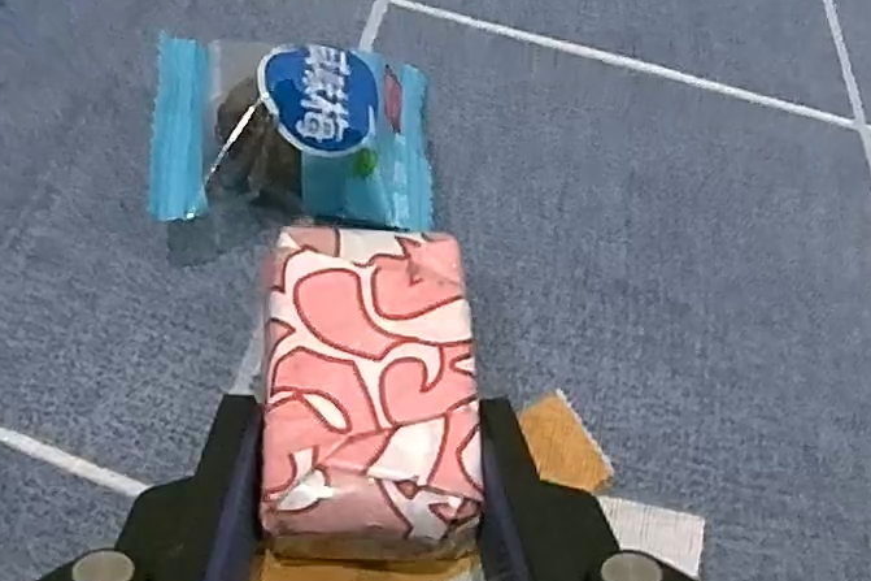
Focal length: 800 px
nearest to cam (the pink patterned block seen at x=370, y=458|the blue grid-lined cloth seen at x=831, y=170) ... the pink patterned block
